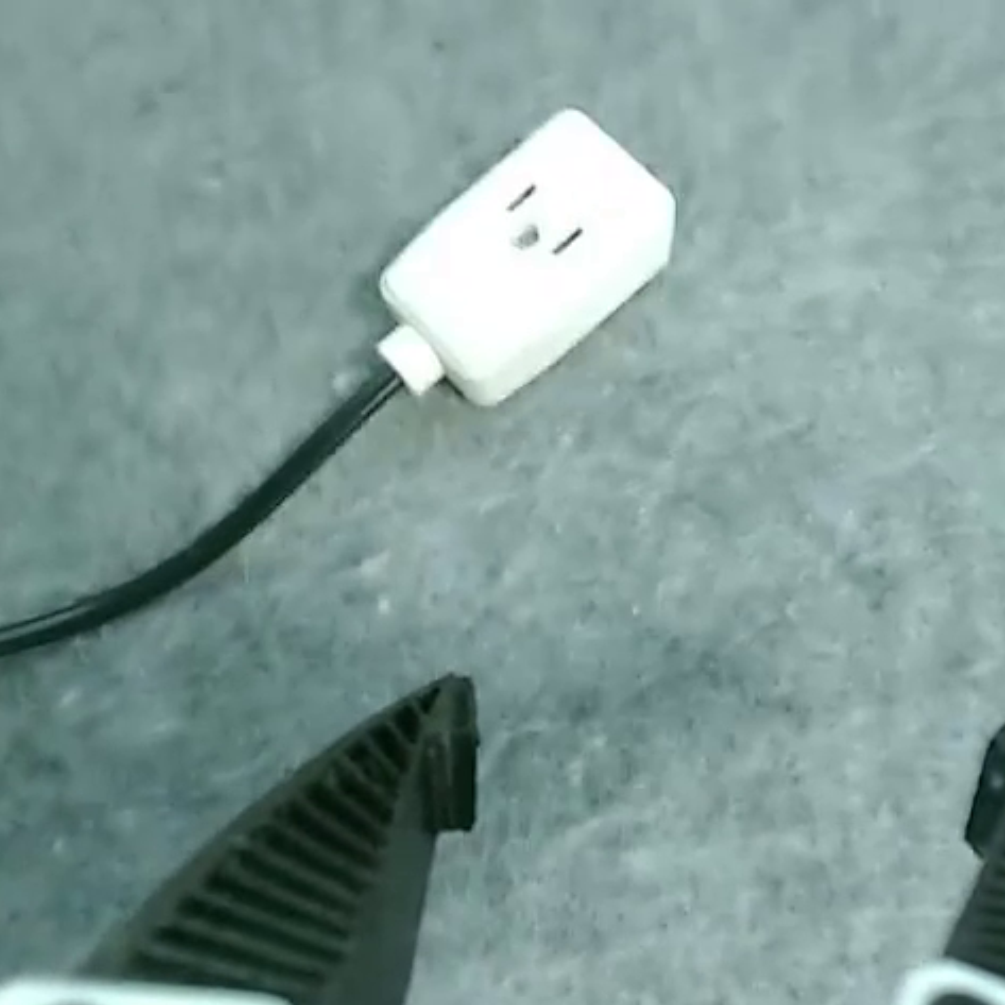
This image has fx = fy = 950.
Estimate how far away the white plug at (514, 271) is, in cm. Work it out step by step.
Physical size ≈ 5.5 cm
Edge pixels: (398, 372), (640, 164)
Apparent size = √((640 − 398)² + (372 − 164)²) = 319 px
Depth = focal length × physical size ÷ apparent size = 950 × 5.5 ÷ 319 = 16.4 cm
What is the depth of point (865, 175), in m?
0.186
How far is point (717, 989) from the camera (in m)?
0.152
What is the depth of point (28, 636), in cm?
16.6
